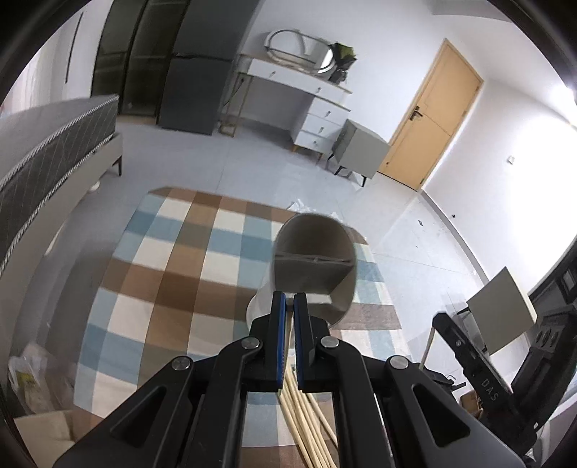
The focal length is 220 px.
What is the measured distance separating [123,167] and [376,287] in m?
1.347

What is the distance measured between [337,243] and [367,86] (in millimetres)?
2322

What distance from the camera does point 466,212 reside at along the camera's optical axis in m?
2.096

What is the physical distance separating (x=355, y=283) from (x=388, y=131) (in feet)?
8.459

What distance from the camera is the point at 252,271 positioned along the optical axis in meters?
0.399

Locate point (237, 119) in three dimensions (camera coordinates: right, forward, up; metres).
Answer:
(-0.464, 1.781, 1.168)

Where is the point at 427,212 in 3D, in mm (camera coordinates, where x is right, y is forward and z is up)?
(1736, 2362, 413)

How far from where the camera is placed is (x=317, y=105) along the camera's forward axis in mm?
1535

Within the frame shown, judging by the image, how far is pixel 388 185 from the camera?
2.353 meters

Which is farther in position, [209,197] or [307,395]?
[209,197]

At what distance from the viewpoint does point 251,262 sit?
413 millimetres

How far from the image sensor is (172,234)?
1.264ft

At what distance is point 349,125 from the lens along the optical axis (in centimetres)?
165.7

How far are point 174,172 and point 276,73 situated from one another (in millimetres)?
1053

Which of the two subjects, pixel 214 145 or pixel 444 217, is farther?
pixel 444 217

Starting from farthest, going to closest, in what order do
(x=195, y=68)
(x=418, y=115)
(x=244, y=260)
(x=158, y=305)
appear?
(x=418, y=115) > (x=195, y=68) > (x=244, y=260) > (x=158, y=305)

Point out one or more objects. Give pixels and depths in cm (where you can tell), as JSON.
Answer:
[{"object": "door", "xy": [433, 119], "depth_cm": 201.0}, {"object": "white dresser", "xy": [307, 108], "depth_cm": 162.9}, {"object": "grey utensil holder", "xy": [315, 266], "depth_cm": 26.3}, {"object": "pale wooden chopstick", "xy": [289, 346]}, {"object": "bed", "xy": [54, 144]}, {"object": "checked tablecloth", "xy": [162, 288], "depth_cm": 30.8}]

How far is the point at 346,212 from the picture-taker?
4.732ft
